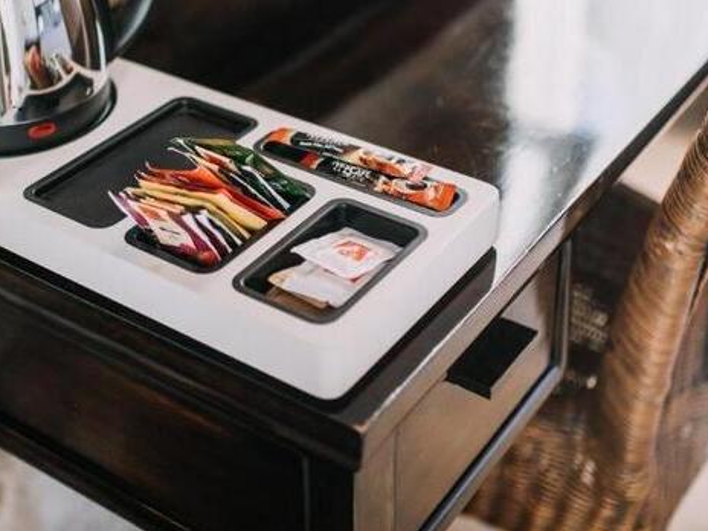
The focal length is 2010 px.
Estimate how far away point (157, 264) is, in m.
1.251
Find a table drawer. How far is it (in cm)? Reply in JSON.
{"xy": [476, 408], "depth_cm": 139.6}
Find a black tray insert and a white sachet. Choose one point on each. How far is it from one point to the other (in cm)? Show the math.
Black tray insert: at (127, 159), depth ≈ 137.4 cm
White sachet: at (347, 252), depth ≈ 125.7 cm
Gap across the image ≈ 15.4 cm
Depth gap = 137.4 - 125.7 = 11.7 cm
Total distance = √(gap across the image² + depth gap²) = √(15.4² + 11.7²) = 19.3 cm
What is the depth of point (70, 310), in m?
1.288
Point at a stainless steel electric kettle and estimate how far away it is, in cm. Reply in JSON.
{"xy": [16, 5], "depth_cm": 133.1}
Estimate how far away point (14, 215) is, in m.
1.313
